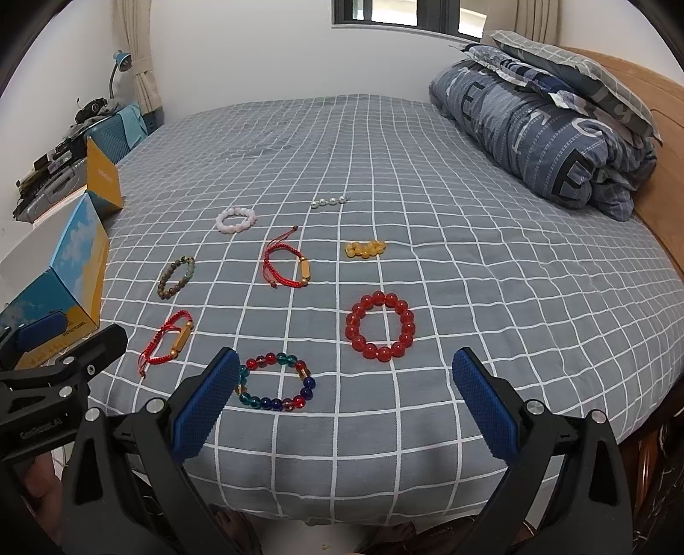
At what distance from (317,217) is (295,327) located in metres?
0.195

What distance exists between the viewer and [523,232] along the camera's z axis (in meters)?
0.360

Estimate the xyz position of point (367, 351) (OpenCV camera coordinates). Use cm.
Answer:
(1.7, 6.6, 23.3)

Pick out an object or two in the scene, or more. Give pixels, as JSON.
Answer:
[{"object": "multicolour bracelet", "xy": [275, 382]}, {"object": "red bead bracelet", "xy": [380, 325]}]

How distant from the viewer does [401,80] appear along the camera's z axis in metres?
0.955

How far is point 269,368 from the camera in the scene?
8.53 inches

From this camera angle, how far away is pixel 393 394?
0.662ft

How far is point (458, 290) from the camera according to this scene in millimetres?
286

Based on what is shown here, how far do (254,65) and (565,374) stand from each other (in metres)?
1.468

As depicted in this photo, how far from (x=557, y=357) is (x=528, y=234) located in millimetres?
225

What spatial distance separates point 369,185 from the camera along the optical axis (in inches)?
18.82

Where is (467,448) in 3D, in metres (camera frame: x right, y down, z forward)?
(0.093, 0.135, 0.161)

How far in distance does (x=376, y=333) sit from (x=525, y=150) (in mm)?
588

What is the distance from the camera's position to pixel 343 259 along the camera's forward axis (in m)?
0.321

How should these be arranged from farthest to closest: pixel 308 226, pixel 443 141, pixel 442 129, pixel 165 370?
1. pixel 442 129
2. pixel 443 141
3. pixel 308 226
4. pixel 165 370

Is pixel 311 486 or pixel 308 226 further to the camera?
pixel 308 226

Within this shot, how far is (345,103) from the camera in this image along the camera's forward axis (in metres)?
0.951

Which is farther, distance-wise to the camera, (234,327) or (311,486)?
(234,327)
